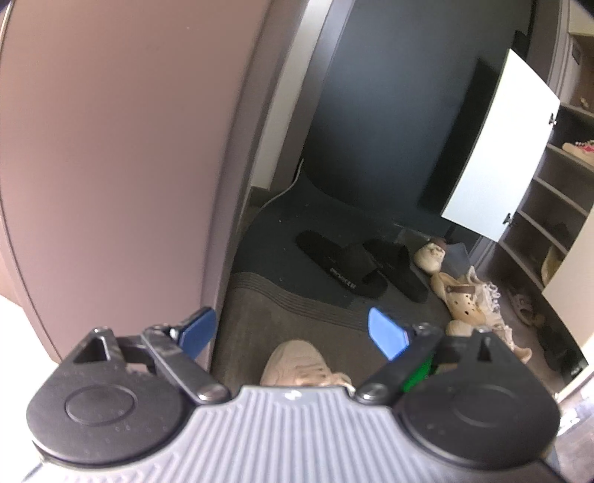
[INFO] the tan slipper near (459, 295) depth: 28 in
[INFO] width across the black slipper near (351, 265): 5 in
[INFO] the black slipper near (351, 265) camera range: 28 in
